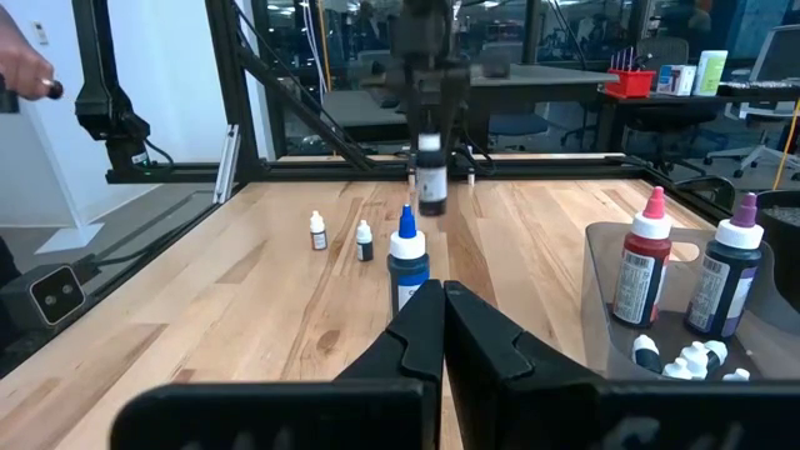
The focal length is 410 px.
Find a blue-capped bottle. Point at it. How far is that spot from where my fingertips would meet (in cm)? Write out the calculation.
Where the fingertips would meet: pixel (444, 295), depth ≈ 10.9 cm
Blue-capped bottle: pixel (406, 260), depth ≈ 31.3 cm
Forward = object depth − fingertip depth = 31.3 − 10.9 = 20.4 cm
Right of the fingertips ≈ -0.9 cm
Down from the fingertips ≈ 0.8 cm
Straight-line distance = √(forward² + right² + down²) = √(20.4² + (-0.9)² + 0.8²) = 20.4 cm
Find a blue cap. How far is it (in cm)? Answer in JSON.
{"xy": [406, 233], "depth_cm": 31.3}
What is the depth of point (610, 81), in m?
1.052
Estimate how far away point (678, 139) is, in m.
3.159
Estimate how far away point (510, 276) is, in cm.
44.1
